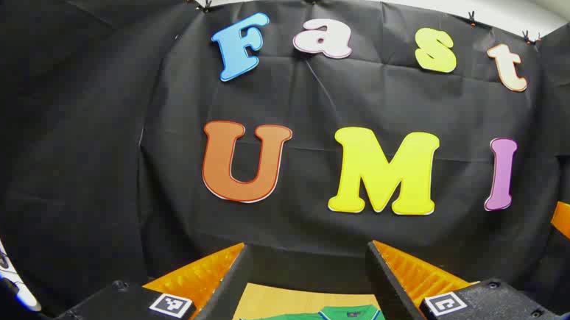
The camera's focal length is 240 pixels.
Q1. What depth does the camera see pixel (305, 251) at? Report lengths in centimeters.
A1. 65 cm

Q2. The wooden table seen at (257, 301) and pixel (284, 280): which one is nearer to the camera?
A2. The wooden table seen at (257, 301)

Q3. Is it the case that the black cloth wall seen at (356, 227) is closer to the camera than pixel (388, 44)? Return a boolean.
A3. True

Q4. distance camera pixel (120, 133)
Report lengths in centimeters.
A4. 69 cm

Q5. between pixel (267, 236) and pixel (200, 282) which is further from camera
A5. Pixel (267, 236)

Q6. In this picture, how far from the camera is pixel (353, 294)? Report lengths in centimeters.
A6. 62 cm

